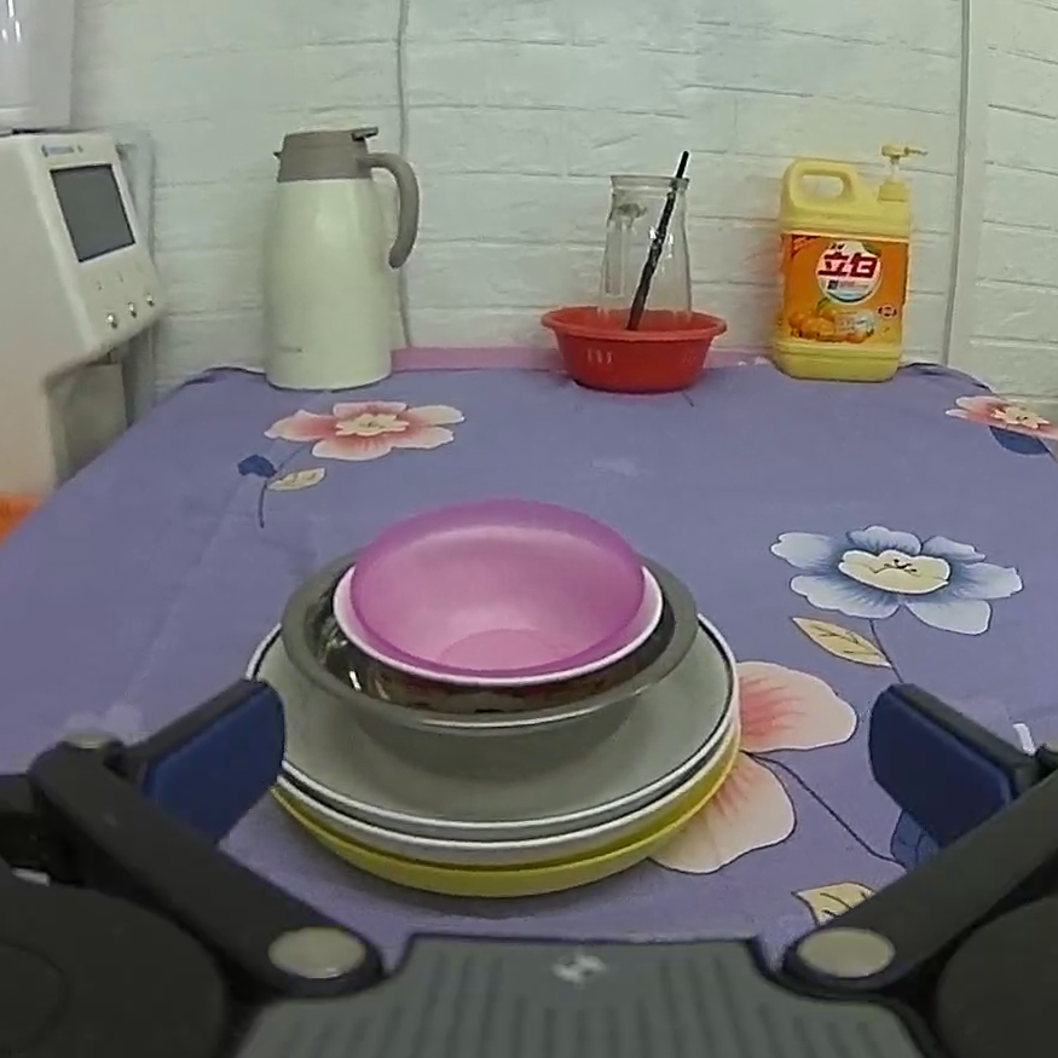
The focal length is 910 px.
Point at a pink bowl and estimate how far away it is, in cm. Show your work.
Location: (499, 599)
Edge pixels: (335, 594), (660, 594)
Span in the image = 660 - 335 = 325 px
True span: about 11.1 cm
Distance = focal length * true span / span in the image = 910 * 11.1 / 325 = 31.1 cm
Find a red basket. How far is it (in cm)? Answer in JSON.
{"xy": [634, 346], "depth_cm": 82.9}
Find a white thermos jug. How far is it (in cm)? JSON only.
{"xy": [333, 261], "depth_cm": 82.1}
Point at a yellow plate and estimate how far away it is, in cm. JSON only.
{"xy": [509, 863], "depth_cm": 24.5}
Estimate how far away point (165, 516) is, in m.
0.527
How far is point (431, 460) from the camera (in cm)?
65.3
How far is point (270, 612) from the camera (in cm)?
42.0
